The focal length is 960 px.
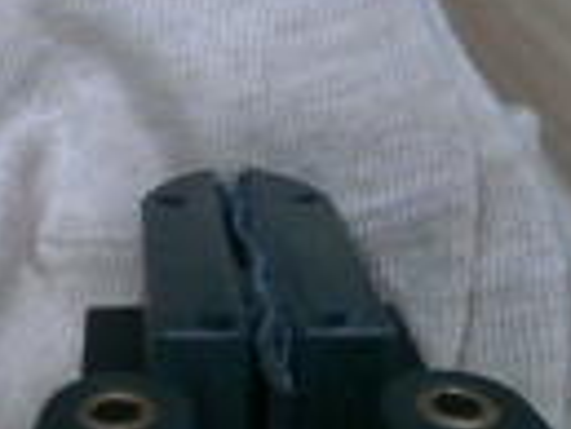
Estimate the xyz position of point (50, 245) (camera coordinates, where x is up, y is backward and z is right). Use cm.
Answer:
(-0.3, -9.5, -2.4)

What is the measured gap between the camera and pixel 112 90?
0.306ft

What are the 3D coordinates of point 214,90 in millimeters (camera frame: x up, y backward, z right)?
(12, -91, -7)

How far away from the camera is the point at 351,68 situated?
96 mm

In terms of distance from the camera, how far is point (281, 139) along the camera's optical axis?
92 mm

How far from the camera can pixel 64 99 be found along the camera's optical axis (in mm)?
94

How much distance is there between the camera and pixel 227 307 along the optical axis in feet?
0.24

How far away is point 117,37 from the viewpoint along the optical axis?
0.304 ft

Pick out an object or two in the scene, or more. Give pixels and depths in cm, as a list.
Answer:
- cloth (99, 99): 9.4 cm

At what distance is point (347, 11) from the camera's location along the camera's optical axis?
0.10 m

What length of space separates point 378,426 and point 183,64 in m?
0.04

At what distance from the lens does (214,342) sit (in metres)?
0.07
